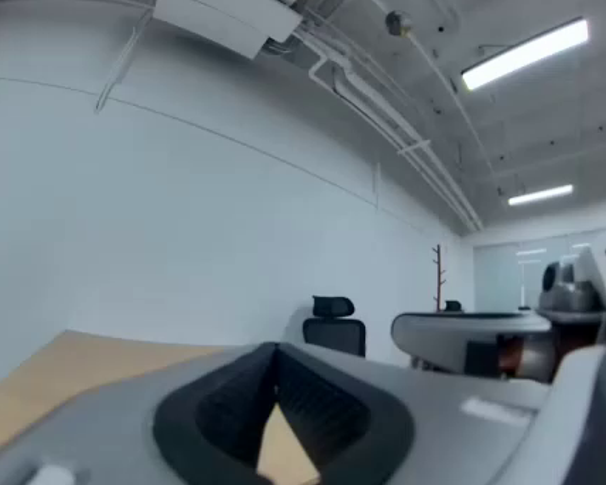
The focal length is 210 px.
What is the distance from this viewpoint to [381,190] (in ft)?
8.137

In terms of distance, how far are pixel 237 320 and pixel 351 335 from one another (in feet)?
2.605

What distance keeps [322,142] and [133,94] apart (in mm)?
1627

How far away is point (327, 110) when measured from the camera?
212.6 cm

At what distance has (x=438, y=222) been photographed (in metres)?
3.662

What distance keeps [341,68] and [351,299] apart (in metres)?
1.922

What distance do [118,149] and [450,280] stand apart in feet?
16.228

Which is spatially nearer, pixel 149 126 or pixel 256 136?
pixel 149 126

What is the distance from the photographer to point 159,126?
1057 millimetres

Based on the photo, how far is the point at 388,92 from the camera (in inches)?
76.59

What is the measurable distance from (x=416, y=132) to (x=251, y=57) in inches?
66.31

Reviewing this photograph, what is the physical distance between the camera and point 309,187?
1.772 metres

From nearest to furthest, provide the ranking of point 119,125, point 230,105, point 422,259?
point 119,125 < point 230,105 < point 422,259

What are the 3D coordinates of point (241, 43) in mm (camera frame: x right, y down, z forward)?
(-387, -1476, 1175)

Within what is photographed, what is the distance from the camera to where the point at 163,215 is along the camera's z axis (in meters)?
1.039

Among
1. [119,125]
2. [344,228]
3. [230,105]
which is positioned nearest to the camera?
[119,125]

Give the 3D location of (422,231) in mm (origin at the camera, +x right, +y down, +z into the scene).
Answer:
(1806, -165, 3109)

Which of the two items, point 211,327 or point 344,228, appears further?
point 344,228

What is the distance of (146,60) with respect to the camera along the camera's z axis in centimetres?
100.3

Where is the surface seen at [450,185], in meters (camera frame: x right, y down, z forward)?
(2.106, -0.776, 2.760)

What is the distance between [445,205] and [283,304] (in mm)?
4242

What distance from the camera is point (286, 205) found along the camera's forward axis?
1.597 m
